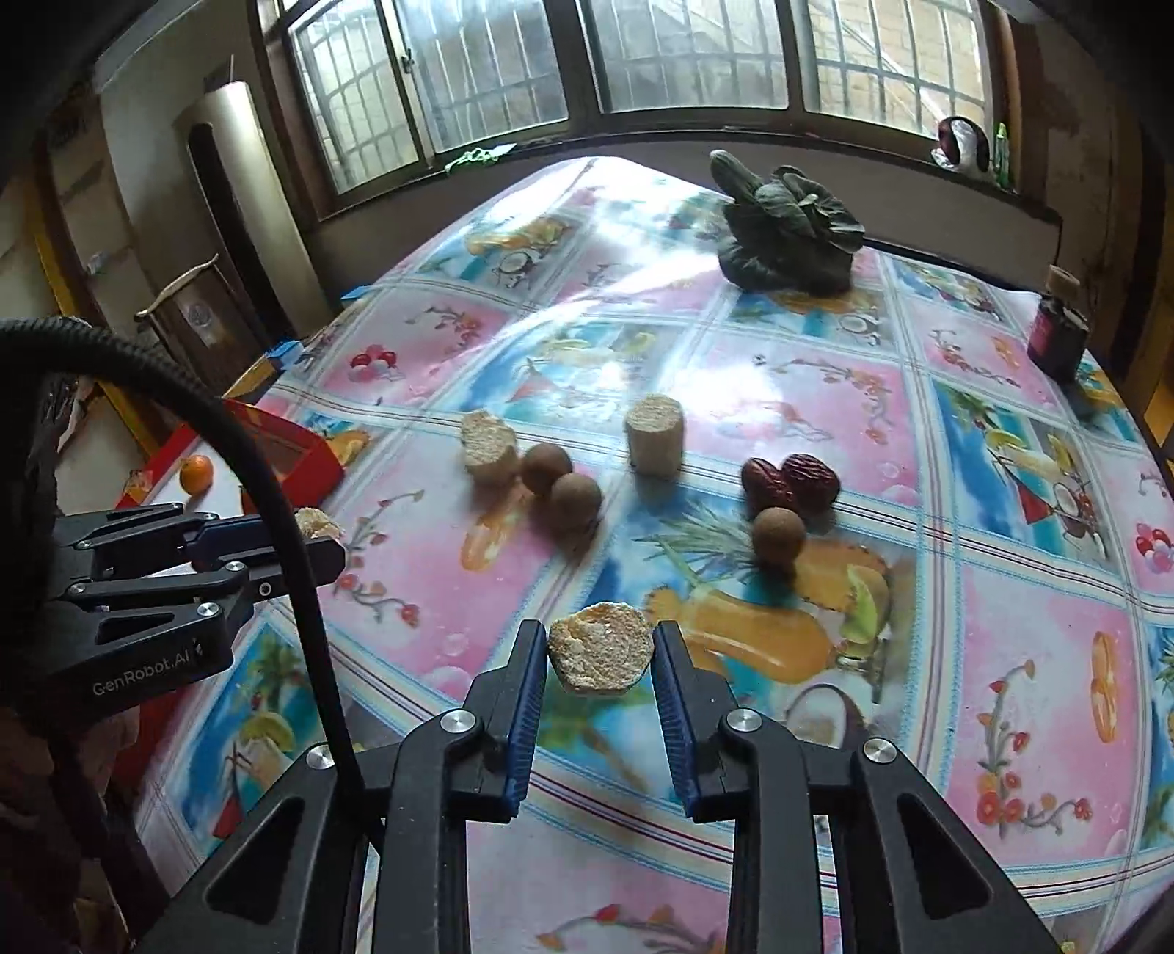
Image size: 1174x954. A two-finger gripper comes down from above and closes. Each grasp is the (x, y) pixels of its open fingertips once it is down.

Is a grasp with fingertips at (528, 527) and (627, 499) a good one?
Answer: Yes

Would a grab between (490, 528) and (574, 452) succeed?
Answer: No

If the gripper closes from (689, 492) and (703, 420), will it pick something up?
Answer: No

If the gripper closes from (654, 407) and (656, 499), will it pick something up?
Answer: Yes

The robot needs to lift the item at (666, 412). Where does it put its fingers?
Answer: [[606, 452], [707, 444]]

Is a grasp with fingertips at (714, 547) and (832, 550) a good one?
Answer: Yes

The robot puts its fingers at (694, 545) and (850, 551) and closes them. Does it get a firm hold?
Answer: Yes

